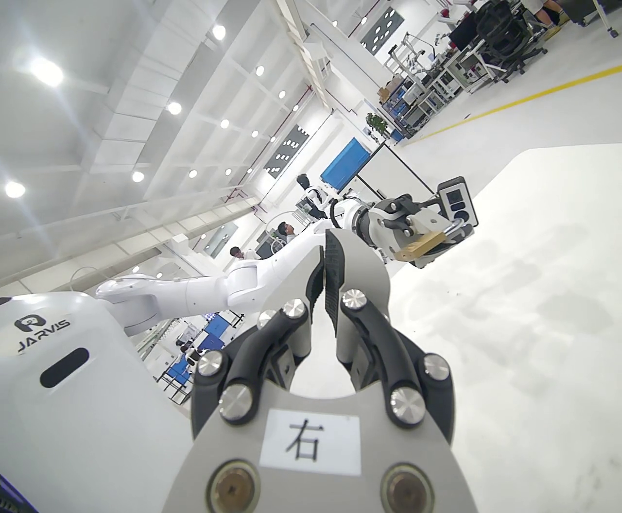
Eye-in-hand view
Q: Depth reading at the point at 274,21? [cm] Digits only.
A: 387
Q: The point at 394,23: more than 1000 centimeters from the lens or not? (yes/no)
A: No.
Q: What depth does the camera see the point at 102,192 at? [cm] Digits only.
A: 341
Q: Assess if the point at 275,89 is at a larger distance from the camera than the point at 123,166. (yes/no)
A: Yes.
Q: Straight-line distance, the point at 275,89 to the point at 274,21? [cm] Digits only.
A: 150
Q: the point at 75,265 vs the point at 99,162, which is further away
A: point at 75,265
